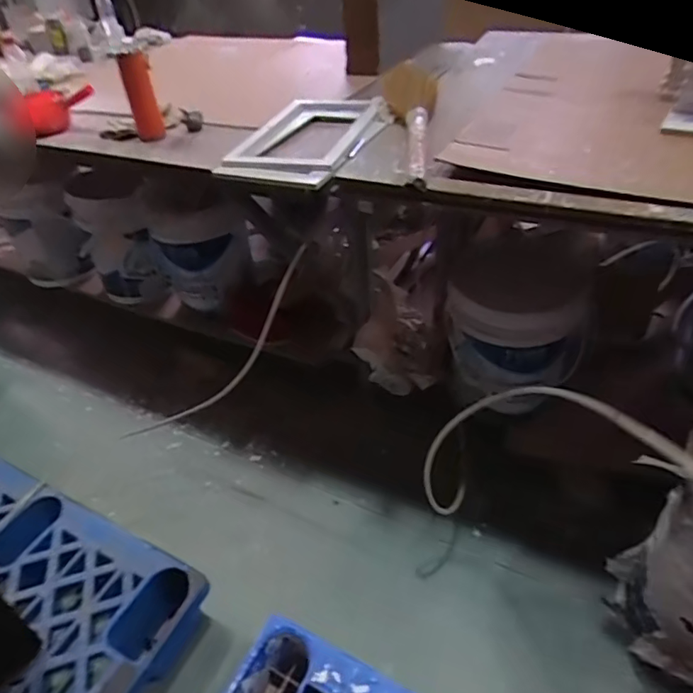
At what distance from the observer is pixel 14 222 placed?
171.0 centimetres

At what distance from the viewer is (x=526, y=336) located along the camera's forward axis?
111.6 cm

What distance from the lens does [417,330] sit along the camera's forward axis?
1.509 m

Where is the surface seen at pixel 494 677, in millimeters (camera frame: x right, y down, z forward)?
(306, 682, 1075)

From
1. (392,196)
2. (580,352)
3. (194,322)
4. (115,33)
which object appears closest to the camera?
(392,196)

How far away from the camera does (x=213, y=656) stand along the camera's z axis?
1121mm

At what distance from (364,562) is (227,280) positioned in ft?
2.890

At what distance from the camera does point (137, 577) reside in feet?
3.717

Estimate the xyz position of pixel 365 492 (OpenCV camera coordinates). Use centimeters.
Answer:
(5.1, 39.8, 142.1)

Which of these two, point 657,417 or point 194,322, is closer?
point 657,417

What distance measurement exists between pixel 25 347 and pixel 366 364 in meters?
1.662

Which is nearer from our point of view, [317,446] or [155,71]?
[317,446]

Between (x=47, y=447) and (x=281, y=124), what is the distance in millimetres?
1318

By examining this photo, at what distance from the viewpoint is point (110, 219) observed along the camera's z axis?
155.9cm

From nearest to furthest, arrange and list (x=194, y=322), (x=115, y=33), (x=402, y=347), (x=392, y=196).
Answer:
(x=392, y=196), (x=402, y=347), (x=194, y=322), (x=115, y=33)

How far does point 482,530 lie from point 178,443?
0.925 m

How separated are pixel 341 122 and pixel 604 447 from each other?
1019 millimetres

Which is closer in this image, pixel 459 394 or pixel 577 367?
pixel 577 367

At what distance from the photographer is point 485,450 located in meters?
1.327

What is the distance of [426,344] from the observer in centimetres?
152.3

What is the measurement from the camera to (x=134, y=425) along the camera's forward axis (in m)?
1.646

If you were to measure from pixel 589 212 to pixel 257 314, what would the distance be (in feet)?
3.252

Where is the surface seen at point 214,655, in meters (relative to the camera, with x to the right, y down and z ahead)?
(-0.285, 0.665, 1.124)
